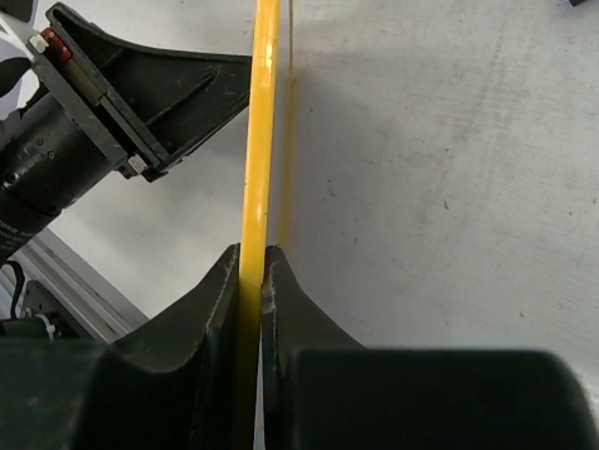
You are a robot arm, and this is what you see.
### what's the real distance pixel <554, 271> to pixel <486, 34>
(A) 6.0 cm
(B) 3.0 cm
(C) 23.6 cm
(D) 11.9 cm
D

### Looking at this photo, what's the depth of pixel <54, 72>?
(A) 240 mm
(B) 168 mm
A

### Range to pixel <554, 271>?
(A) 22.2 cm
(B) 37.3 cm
A

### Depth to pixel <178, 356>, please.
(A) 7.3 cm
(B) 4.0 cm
A

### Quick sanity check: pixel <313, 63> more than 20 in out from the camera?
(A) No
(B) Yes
A

